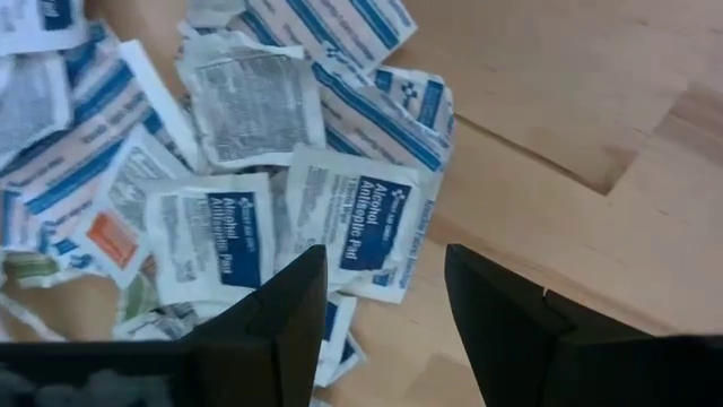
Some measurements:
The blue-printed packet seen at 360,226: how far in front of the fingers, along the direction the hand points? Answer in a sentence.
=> The approach-axis offset between the TCP and the blue-printed packet seen at 360,226 is 0.032 meters.
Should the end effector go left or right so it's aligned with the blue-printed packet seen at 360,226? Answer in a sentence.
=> In the photo, the blue-printed packet seen at 360,226 is found to the left of the gripper.
